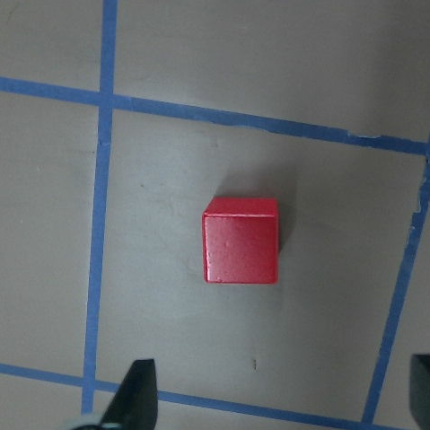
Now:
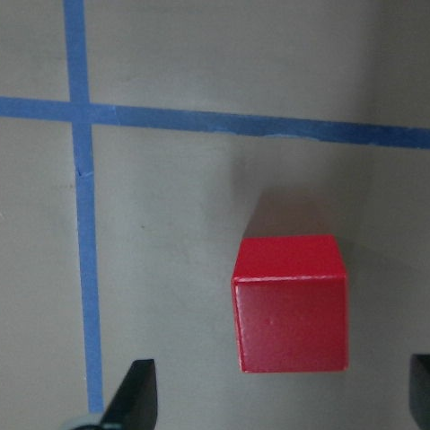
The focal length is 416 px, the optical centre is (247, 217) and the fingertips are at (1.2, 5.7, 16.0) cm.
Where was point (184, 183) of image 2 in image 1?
[174, 155]
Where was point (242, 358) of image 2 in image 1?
[206, 271]
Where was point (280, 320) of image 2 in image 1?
[234, 244]
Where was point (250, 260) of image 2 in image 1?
[216, 206]
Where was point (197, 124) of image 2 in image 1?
[186, 114]
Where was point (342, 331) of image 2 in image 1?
[274, 254]
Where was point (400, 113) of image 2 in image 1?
[323, 117]
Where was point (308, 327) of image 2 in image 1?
[252, 250]
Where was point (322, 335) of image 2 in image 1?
[261, 256]
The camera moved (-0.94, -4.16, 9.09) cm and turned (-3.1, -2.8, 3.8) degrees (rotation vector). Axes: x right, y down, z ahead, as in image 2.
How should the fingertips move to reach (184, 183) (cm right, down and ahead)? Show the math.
Same point in image 1: (174, 155)
Lens distortion: small
Without the rotation = (174, 155) rotated by (3.1, 2.8, -3.8) degrees = (190, 137)
Disparity in y = 137 − 183 = -46 px
Pixels from centre = 137 − 217 = -80 px
Depth = (focal length × move down − pixels from centre × move ahead) ÷ disparity = (416 × (-4.16) − (-80) × 9.09) ÷ (-46) = (-1730.56 − (-727.2)) ÷ (-46) = -1003.36 ÷ (-46) = 21.8 cm
Right of the camera = (x − centre x) × depth ÷ focal length = (184 − 247) × 21.8 ÷ 416 = -3.3 cm
Down from the camera = (y − centre y) × depth ÷ focal length = (183 − 217) × 21.8 ÷ 416 = -1.8 cm
Offset = (right, down, depth) − fingertips = (-3.3, -1.8, 21.8) − (1.2, 5.7, 16.0) = (-4.5, -7.5, 5.8) cm
Would the fingertips close on that exact spot? no
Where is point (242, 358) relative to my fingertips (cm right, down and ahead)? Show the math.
Same point in image 1: (206, 271)
Lens distortion: small
Without the rotation = (206, 271) rotated by (3.1, 2.8, -3.8) degrees = (229, 250)
Disparity in y = 250 − 358 = -108 px
Pixels from centre = 250 − 217 = 33 px
Depth = (focal length × move down − pixels from centre × move ahead) ÷ disparity = (416 × (-4.16) − 33 × 9.09) ÷ (-108) = (-1730.56 − 299.97) ÷ (-108) = -2030.53 ÷ (-108) = 18.8 cm
Right of the camera = (x − centre x) × depth ÷ focal length = (242 − 247) × 18.8 ÷ 416 = -0.2 cm
Down from the camera = (y − centre y) × depth ÷ focal length = (358 − 217) × 18.8 ÷ 416 = 6.4 cm
Offset = (right, down, depth) − fingertips = (-0.2, 6.4, 18.8) − (1.2, 5.7, 16.0) = (-1.4, 0.7, 2.8) cm
Would the fingertips close on that exact spot? no
